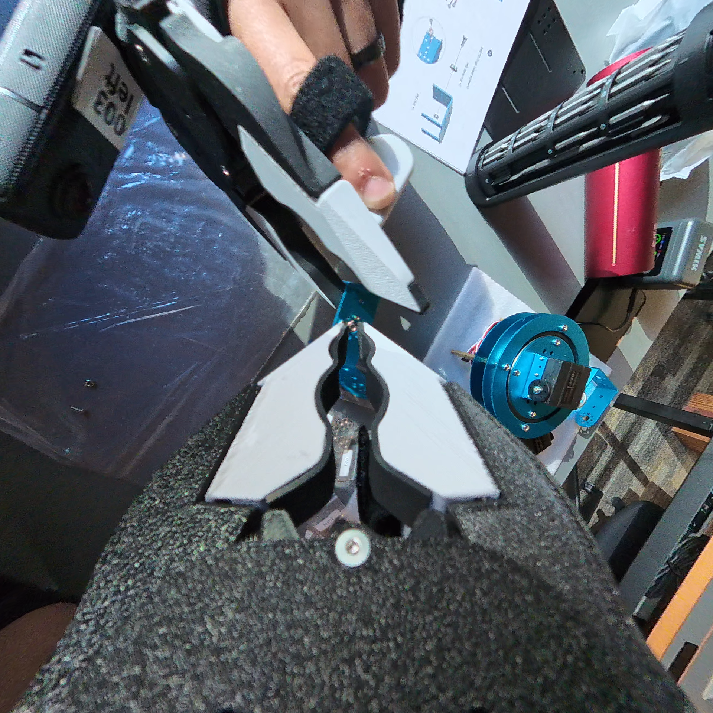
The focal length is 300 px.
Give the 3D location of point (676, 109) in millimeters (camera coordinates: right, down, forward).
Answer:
(172, -132, 160)

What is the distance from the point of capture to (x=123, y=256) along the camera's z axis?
0.742 ft

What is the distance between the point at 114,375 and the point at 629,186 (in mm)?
510

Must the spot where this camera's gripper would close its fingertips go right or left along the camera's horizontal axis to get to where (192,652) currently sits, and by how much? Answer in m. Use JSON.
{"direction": "left", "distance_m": 0.021}

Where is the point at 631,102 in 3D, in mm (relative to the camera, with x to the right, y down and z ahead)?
(157, -146, 171)

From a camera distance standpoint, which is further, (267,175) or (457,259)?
(457,259)

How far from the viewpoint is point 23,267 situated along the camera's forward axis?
210 mm

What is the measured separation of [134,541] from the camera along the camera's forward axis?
56 millimetres

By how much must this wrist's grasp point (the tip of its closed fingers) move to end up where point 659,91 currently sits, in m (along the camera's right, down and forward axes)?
(0.163, -0.127, 0.008)

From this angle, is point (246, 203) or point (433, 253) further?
point (433, 253)

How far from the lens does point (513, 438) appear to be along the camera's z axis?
0.255 feet

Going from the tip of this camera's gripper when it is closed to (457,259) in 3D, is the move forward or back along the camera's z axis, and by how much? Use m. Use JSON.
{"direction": "forward", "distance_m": 0.163}

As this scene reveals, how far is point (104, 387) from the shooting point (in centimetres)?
23.9

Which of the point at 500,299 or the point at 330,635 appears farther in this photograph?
the point at 500,299

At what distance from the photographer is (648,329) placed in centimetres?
43.6

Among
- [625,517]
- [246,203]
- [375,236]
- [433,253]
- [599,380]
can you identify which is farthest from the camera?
[625,517]

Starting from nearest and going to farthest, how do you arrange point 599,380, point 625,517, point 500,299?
point 500,299 < point 599,380 < point 625,517

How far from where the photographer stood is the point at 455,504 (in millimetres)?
63

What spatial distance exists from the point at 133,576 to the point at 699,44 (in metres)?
0.29

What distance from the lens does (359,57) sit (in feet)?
0.45

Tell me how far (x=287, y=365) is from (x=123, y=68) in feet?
0.48

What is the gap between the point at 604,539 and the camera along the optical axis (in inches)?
44.58

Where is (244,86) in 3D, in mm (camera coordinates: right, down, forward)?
(-37, -89, 99)

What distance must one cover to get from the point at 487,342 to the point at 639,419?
7.065 feet

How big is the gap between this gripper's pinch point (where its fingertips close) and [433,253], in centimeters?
19.5

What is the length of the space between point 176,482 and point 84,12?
17.0cm

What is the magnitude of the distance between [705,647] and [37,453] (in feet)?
4.50
